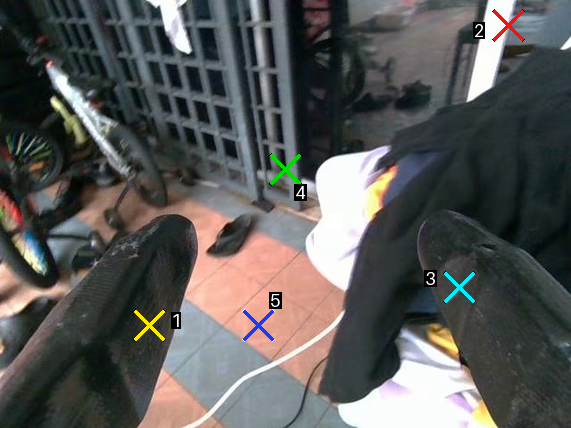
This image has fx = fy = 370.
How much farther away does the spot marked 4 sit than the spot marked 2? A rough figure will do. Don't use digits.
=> Twenty-five inches.
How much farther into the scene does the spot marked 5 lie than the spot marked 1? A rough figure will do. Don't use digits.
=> Forty inches.
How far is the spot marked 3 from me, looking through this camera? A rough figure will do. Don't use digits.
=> Three inches.
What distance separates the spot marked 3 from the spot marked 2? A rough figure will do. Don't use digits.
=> Thirty-nine inches.
